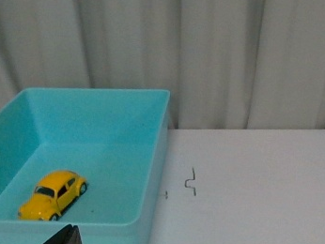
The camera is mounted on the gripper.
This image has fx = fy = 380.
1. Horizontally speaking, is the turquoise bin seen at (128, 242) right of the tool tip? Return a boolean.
false
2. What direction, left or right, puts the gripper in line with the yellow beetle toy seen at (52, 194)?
left
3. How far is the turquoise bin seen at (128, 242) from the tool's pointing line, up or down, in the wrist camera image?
You need 17.0 centimetres down.
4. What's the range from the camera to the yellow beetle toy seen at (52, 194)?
About 44.5 centimetres from the camera.
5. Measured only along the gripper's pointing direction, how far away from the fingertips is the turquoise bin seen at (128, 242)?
17.1 centimetres from the fingertips.
